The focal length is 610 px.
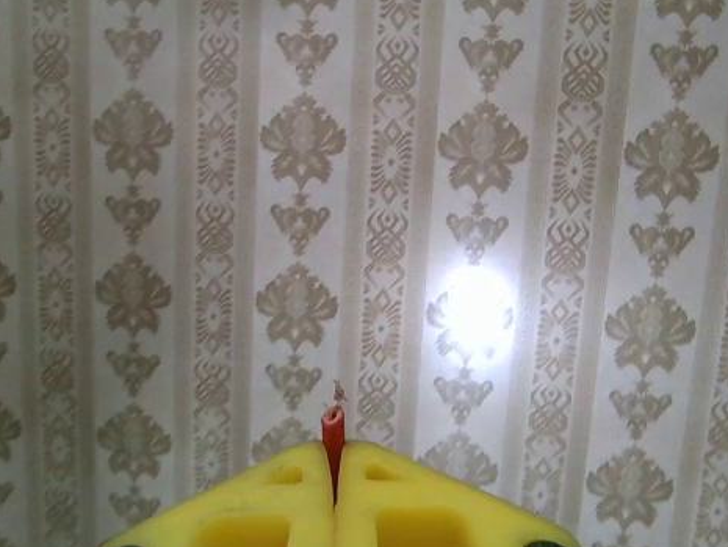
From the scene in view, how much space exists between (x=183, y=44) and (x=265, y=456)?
35.1cm

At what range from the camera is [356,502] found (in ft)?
0.242

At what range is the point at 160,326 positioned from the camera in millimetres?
515

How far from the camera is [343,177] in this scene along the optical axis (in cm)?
48.5

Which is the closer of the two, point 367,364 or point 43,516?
point 367,364

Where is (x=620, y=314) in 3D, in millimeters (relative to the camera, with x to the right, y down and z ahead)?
(202, 32, 497)

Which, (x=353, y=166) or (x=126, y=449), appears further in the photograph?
(x=126, y=449)

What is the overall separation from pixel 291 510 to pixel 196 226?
0.449 m

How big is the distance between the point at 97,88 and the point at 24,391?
276mm

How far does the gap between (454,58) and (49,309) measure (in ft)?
1.308

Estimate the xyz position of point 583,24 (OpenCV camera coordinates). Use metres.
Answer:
(0.163, -0.186, 0.456)

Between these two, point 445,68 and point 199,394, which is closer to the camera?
point 445,68

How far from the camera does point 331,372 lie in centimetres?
51.7

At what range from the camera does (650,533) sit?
1.742ft

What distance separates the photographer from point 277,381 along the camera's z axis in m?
0.520

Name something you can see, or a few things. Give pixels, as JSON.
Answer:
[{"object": "red cable", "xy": [335, 434]}]

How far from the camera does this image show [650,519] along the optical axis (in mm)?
529

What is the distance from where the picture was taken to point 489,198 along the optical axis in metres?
0.484
